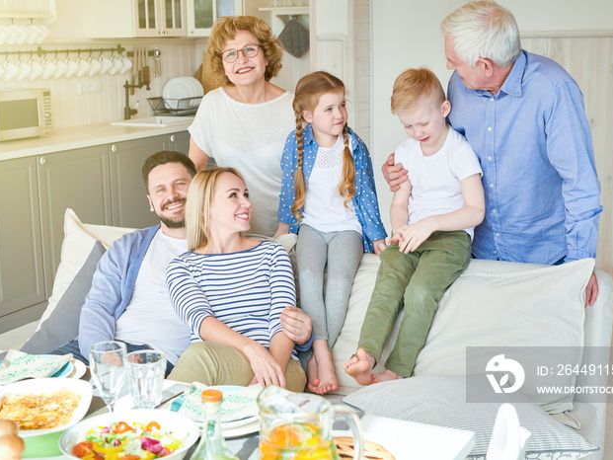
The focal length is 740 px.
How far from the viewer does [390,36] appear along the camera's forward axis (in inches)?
187

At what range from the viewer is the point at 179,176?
2404mm

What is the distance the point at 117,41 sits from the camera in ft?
17.6

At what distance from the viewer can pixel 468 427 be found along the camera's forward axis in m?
1.71

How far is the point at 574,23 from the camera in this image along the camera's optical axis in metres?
4.23

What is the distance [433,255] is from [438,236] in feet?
0.38

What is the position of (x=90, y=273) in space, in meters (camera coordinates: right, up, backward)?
(-0.71, -0.14, -2.43)

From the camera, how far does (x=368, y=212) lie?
2481 millimetres

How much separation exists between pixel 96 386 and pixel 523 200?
1391mm

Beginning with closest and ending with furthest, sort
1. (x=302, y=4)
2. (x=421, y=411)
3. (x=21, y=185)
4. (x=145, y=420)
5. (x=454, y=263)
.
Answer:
(x=145, y=420)
(x=421, y=411)
(x=454, y=263)
(x=21, y=185)
(x=302, y=4)

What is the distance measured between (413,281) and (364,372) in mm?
297

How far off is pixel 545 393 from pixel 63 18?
418cm

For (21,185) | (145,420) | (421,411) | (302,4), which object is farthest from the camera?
(302,4)

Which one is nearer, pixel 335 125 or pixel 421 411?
pixel 421 411

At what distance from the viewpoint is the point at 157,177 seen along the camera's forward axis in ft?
7.86

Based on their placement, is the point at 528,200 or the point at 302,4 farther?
the point at 302,4

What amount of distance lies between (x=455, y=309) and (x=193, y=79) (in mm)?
4028

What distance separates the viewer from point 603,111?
4.29 m

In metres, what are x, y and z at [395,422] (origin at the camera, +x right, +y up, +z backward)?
(0.16, -0.35, -1.35)

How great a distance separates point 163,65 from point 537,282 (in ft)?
14.3

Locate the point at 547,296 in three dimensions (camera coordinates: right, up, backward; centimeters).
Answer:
(66, -18, -201)

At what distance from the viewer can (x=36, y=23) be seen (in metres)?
4.71

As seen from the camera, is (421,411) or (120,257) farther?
(120,257)
